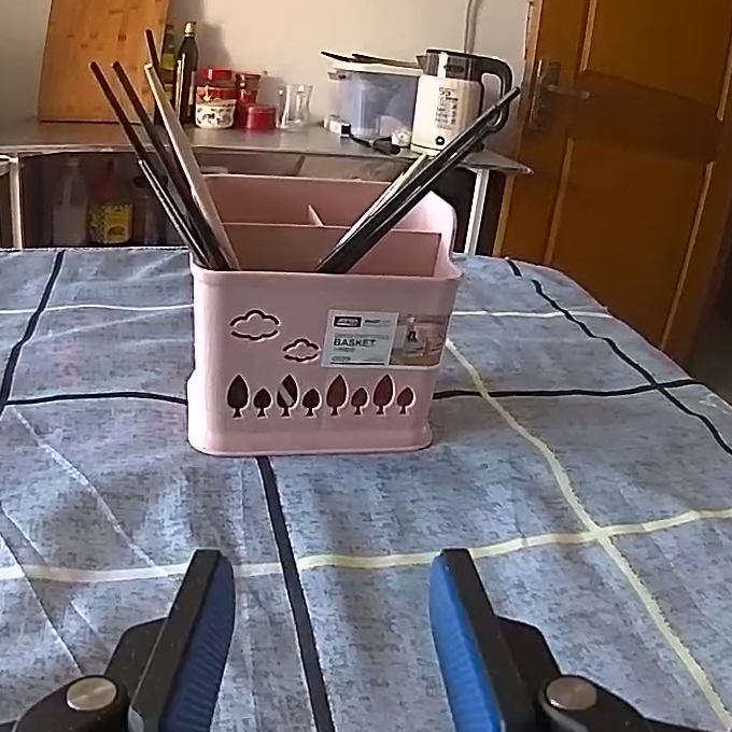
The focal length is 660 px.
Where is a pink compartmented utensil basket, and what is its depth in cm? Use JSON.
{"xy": [305, 365], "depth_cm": 36.4}
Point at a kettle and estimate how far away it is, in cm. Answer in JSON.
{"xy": [449, 93], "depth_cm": 129.0}
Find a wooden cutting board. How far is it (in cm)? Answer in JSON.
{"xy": [108, 5], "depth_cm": 137.0}
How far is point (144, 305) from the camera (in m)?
0.54
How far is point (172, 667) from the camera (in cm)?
8.4
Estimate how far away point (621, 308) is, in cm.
178.9
